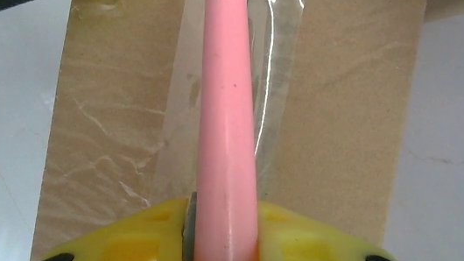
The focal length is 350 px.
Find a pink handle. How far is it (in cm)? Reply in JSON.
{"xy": [227, 257], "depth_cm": 6.1}
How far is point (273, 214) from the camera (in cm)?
8.2
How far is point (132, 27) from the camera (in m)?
0.130
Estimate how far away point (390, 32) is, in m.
0.129
